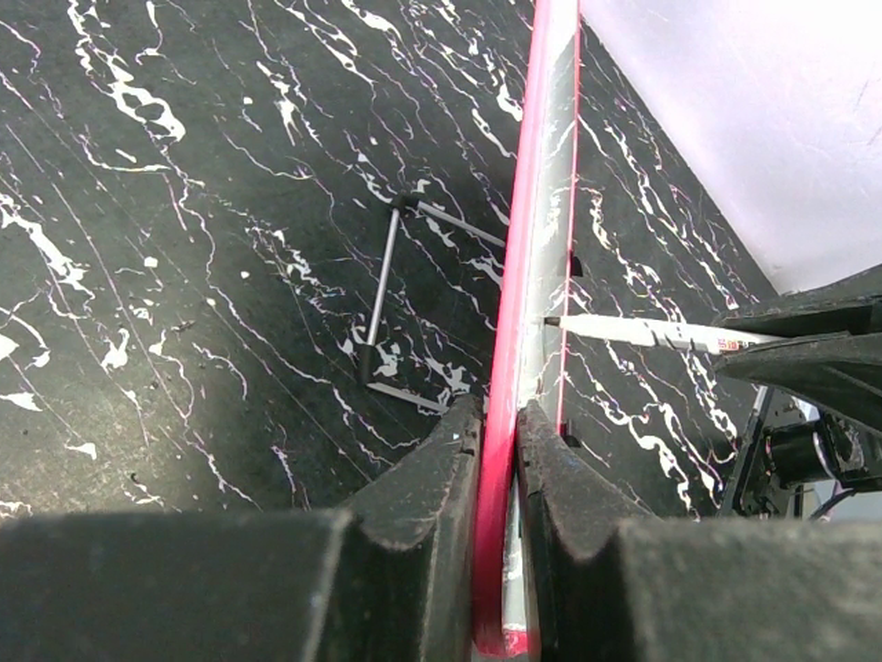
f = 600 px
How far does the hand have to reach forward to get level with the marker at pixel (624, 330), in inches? I'd say 2.4 inches.
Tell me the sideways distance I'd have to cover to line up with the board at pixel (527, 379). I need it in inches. It's 0.3 inches to the right.
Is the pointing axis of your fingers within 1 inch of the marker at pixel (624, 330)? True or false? False.
